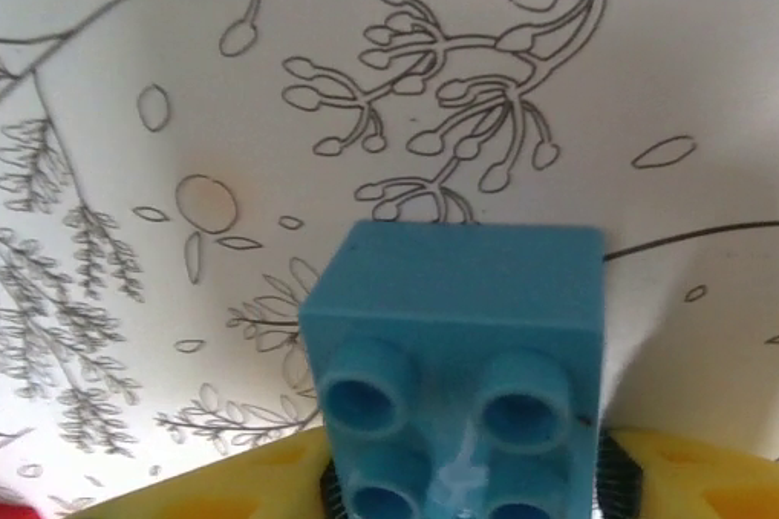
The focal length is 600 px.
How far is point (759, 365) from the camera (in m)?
0.078
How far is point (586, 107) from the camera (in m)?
0.065
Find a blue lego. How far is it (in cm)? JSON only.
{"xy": [455, 314], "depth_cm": 6.2}
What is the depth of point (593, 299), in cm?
6.3
